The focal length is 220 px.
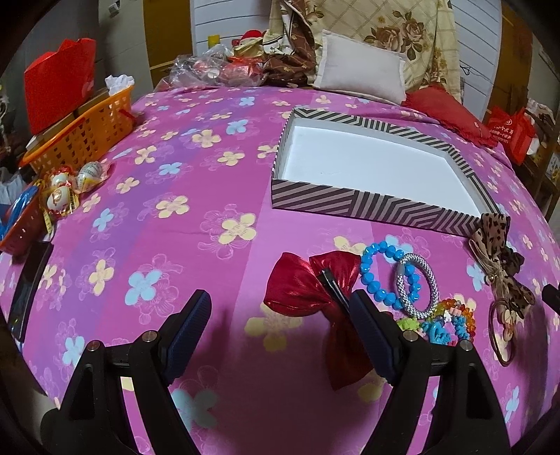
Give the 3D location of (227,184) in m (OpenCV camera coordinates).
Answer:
(-0.063, -0.061, 0.247)

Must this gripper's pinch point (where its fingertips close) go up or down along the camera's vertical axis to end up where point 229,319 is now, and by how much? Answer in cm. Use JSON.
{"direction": "down", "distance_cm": 2.8}

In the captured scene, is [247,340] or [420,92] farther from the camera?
[420,92]

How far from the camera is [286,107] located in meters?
0.439

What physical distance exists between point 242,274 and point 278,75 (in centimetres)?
85.0

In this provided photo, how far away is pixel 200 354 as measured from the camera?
5.12 inches

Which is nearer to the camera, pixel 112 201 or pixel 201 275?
pixel 201 275

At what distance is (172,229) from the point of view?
202mm

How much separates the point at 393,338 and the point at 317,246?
0.416 ft

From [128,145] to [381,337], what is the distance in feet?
1.686

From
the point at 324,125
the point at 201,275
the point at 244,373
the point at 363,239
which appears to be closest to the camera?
the point at 244,373

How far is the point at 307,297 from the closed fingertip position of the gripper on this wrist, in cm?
2.7

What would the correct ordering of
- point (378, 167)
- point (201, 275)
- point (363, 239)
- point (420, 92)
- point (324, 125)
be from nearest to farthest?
point (201, 275) < point (363, 239) < point (378, 167) < point (324, 125) < point (420, 92)

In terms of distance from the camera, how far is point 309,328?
14.5cm

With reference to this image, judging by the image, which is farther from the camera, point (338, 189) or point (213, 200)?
point (213, 200)

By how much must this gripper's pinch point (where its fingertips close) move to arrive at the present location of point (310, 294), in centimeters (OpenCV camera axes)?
(2.2, 0.7, 1.7)

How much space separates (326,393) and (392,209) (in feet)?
0.565

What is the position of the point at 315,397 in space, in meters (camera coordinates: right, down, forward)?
(0.024, 0.108, 0.113)

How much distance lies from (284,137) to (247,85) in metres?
0.601

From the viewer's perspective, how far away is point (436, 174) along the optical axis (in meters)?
0.284

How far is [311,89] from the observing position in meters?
0.734

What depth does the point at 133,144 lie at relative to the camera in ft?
1.137

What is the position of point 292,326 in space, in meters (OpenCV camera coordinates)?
(0.009, 0.066, 0.147)

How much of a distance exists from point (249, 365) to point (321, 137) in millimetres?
333

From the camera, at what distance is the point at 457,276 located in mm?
167

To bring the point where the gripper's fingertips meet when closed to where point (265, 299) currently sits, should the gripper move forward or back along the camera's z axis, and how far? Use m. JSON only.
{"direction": "forward", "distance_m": 0.023}

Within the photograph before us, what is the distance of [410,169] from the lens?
28.2 centimetres
